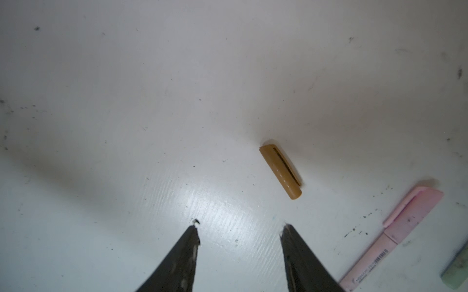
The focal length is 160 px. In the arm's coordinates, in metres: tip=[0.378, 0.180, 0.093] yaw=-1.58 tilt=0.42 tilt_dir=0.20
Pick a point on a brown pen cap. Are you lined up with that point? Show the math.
Brown pen cap: at (280, 172)
Going straight down, the gripper lands at: (244, 187)
Error right in the picture ≈ 0.035 m
Error up in the picture ≈ 0.019 m
Picture right, in the arm's axes = (cos(yaw), sin(yaw)) = (cos(-1.58), sin(-1.58)) = (-0.009, -1.000)
Picture up, in the arm's axes = (-sin(yaw), cos(yaw)) = (1.000, -0.009)
Move = error right × picture right + error up × picture up = 0.035 × (-0.009, -1.000) + 0.019 × (1.000, -0.009) = (0.019, -0.035) m
New position = tip + move = (0.378, 0.180) + (0.019, -0.035) = (0.397, 0.145) m
Distance to move = √(0.019² + (-0.035)²) = 0.040 m
Lined up (within 0.02 m)? 0.040 ≥ 0.02, so no
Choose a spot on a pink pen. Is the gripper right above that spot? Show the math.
Pink pen: at (395, 235)
Going straight down, the gripper lands at: (244, 187)
Error right in the picture ≈ 0.140 m
Error up in the picture ≈ -0.035 m
Picture right, in the arm's axes = (cos(yaw), sin(yaw)) = (cos(-1.58), sin(-1.58)) = (-0.009, -1.000)
Picture up, in the arm's axes = (-sin(yaw), cos(yaw)) = (1.000, -0.009)
Move = error right × picture right + error up × picture up = 0.140 × (-0.009, -1.000) + (-0.035) × (1.000, -0.009) = (-0.036, -0.140) m
New position = tip + move = (0.378, 0.180) + (-0.036, -0.140) = (0.342, 0.040) m
Distance to move = √((-0.036)² + (-0.140)²) = 0.145 m
Lined up (within 0.02 m)? 0.145 ≥ 0.02, so no
